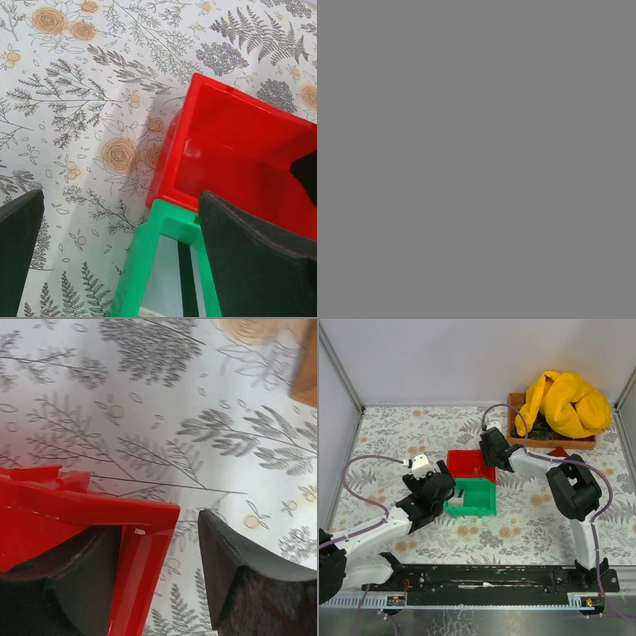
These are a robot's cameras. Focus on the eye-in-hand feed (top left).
Question: When you look at this picture and think about how far things are from the camera, which would you say is nearer, the surface at <258, 67> or the surface at <124, 66>?
Answer: surface at <124, 66>

Question: Find which of the surface at <137, 89> and the surface at <77, 302> lies farther from the camera.
Answer: surface at <137, 89>

Question: If you stretched a string from the surface at <77, 302> straight to the red bin at <240, 148>, how long would it be? Give it in centimeters. Number only.
Answer: 23.1

Question: What's the camera depth reading for the red bin at <240, 148>? Give it in centimeters. Number only.
Answer: 33.3

Question: If I'm looking through this camera, how far away is the surface at <56, 49>? Give it in centimeters. Number only.
Answer: 30.9

Question: Which one is deeper in the image, the surface at <267, 249> or the surface at <273, 55>?
Answer: surface at <273, 55>

